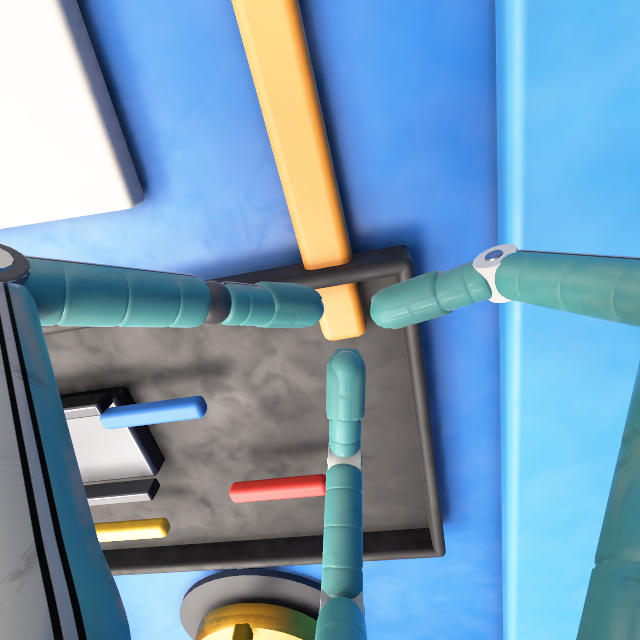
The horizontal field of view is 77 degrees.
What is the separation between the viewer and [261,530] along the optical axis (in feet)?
1.451

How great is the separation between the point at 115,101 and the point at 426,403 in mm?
304

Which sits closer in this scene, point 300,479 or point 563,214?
point 563,214

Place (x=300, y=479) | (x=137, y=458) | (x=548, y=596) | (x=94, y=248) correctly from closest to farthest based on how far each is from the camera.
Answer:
(x=94, y=248) < (x=300, y=479) < (x=137, y=458) < (x=548, y=596)

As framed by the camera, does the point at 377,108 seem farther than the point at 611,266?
Yes

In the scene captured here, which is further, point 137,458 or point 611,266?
point 137,458

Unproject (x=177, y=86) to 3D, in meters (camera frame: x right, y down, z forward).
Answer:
(-0.090, -0.148, 0.253)

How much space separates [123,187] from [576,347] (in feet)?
1.083

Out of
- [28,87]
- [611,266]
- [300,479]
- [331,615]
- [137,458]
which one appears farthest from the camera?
[137,458]

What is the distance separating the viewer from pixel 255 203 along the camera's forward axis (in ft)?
0.931

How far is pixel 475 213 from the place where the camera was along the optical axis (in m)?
0.276

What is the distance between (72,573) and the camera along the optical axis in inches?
1.77

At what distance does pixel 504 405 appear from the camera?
325 millimetres

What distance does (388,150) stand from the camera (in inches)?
10.30

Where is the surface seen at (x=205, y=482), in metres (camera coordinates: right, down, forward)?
(-0.118, 0.167, 0.412)

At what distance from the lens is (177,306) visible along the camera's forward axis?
0.332 feet

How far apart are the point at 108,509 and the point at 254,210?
0.379 m

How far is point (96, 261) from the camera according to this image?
1.029ft

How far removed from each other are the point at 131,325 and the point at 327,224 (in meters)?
0.185

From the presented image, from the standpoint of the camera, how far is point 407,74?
0.241m

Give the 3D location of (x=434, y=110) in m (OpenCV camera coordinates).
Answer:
(0.071, -0.130, 0.249)

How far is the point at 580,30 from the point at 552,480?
1.074ft

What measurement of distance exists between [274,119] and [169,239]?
12.2 centimetres
